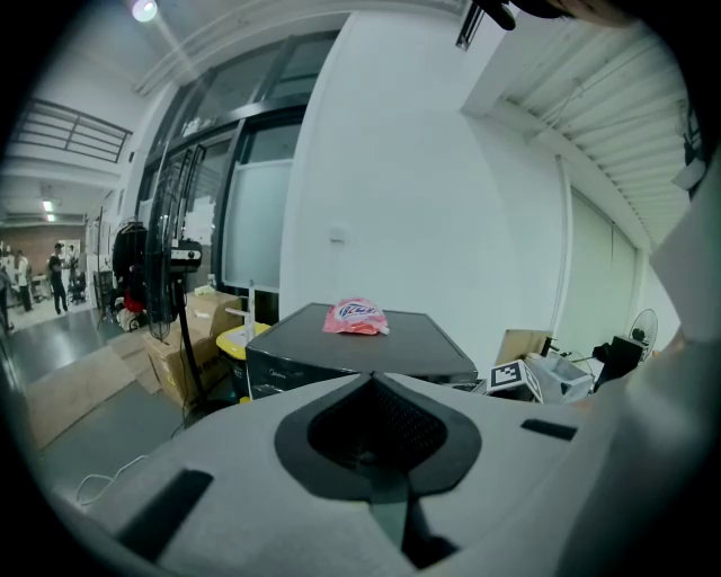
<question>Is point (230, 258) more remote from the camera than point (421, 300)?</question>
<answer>yes</answer>
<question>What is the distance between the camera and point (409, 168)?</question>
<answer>approx. 93.5 centimeters</answer>
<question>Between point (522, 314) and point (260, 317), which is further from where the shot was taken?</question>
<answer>point (260, 317)</answer>
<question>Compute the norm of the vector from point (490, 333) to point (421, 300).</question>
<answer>approx. 61.6 centimeters</answer>
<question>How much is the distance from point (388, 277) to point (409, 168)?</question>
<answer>approx. 72.3 centimeters</answer>
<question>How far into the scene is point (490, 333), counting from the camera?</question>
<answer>approx. 106.9 centimeters</answer>
